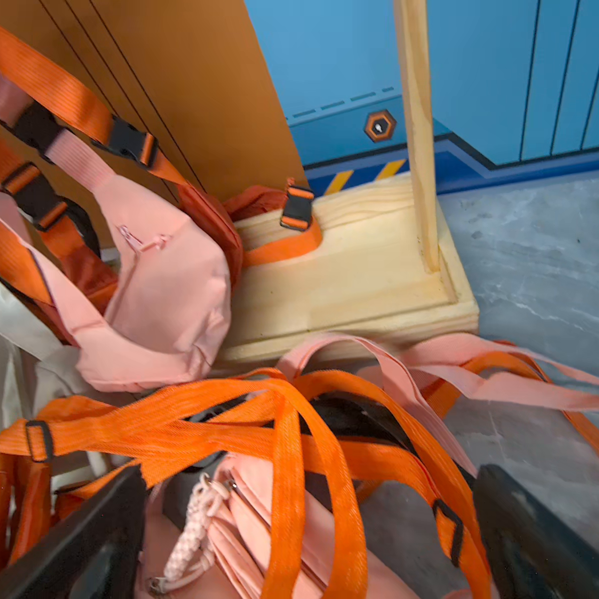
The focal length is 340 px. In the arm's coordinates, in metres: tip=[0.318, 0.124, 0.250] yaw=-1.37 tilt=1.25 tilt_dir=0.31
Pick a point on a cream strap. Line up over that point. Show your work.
Cream strap: pixel (208, 493)
Going straight down, the gripper lands at: (411, 583)
Error right in the image ≈ -0.141 m
Error up in the image ≈ 0.048 m
Image right, in the arm's axes = (cos(yaw), sin(yaw)) = (cos(-1.37), sin(-1.37)) = (0.199, -0.980)
Image up, in the arm's axes = (-sin(yaw), cos(yaw)) = (0.980, 0.199)
Move = error right * image right + error up * image up = -0.141 * (0.199, -0.980) + 0.048 * (0.980, 0.199) = (0.019, 0.148) m
New position = tip + move = (0.318, 0.124) + (0.019, 0.148) = (0.337, 0.272) m
Length of the move = sqrt(0.019^2 + 0.148^2) = 0.149 m
Lined up before moving (within 0.02 m)? 0.149 >= 0.02, so no
